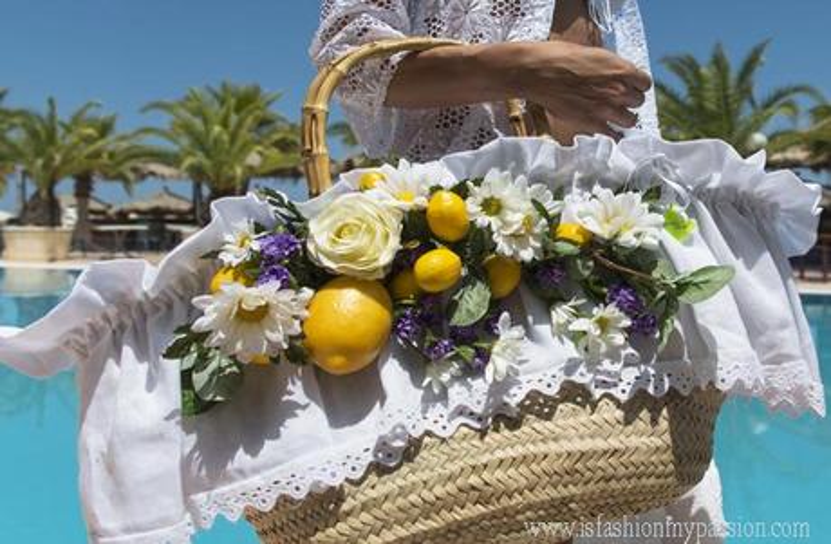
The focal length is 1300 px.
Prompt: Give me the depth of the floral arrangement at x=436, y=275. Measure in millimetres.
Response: 955

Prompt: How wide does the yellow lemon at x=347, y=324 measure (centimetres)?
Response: 7.1

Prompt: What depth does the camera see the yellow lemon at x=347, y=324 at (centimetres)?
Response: 93.0

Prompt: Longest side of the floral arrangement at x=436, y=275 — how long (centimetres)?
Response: 41.8

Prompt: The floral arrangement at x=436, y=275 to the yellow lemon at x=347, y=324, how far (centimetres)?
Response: 7.7

